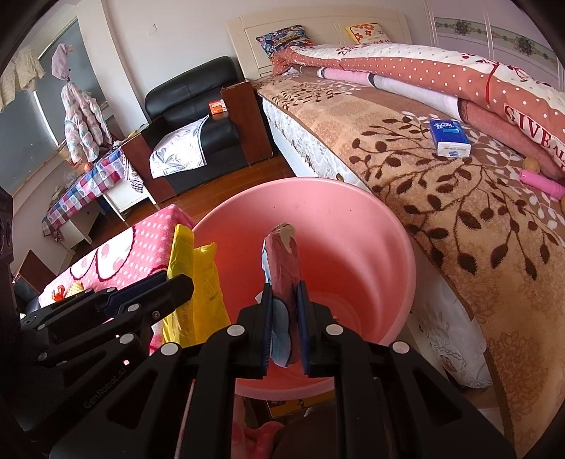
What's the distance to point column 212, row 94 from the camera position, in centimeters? Approximately 136.9 cm.
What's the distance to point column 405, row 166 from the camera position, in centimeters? Approximately 25.8 cm.
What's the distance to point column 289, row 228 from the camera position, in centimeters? Approximately 14.1 cm.
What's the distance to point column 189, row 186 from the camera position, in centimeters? Approximately 138.0 cm.
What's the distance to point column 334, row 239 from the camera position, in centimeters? Approximately 28.3 cm.
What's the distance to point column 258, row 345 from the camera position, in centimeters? Approximately 7.6 cm.
